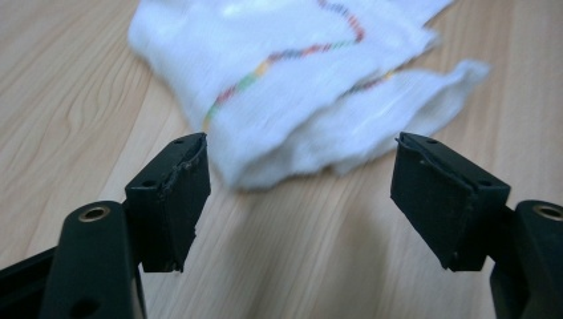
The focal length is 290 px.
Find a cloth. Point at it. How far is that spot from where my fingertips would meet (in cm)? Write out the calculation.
Where the fingertips would meet: pixel (307, 164), depth ≈ 11.2 cm
Cloth: pixel (274, 67), depth ≈ 14.2 cm
Ahead = object depth − fingertip depth = 14.2 − 11.2 = 3.0 cm
Right of the fingertips ≈ -1.4 cm
Down from the fingertips ≈ -4.8 cm
Straight-line distance = √(ahead² + right² + down²) = √(3.0² + (-1.4)² + (-4.8)²) = 5.8 cm
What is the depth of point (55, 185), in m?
0.132
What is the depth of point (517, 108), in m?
0.139
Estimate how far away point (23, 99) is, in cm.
15.7
